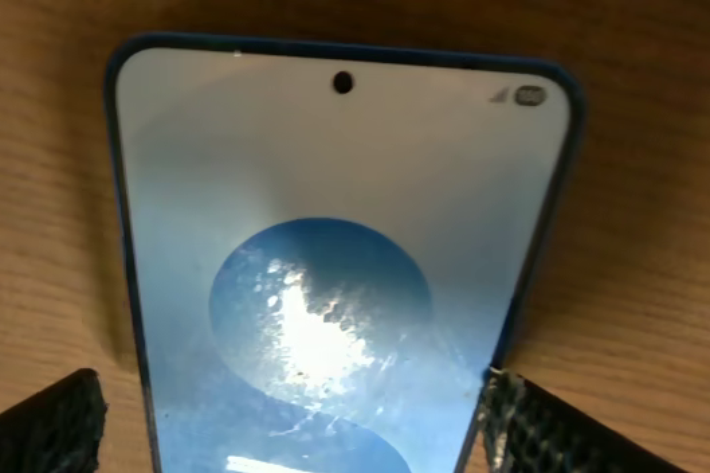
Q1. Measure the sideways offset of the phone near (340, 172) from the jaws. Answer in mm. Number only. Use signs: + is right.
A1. +8

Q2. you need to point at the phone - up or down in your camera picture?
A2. up

